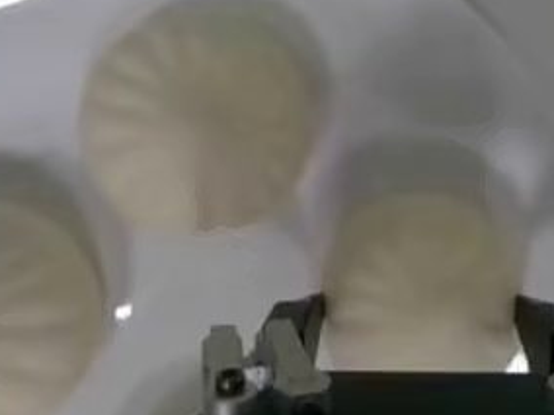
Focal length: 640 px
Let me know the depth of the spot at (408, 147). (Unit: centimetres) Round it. 25 centimetres
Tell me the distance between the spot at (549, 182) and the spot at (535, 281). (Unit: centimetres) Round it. 4 centimetres
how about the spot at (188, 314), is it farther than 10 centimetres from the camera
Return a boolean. True
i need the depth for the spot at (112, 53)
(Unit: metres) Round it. 0.24 metres
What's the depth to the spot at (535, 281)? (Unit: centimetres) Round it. 25 centimetres
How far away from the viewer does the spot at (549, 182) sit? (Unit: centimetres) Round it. 25 centimetres
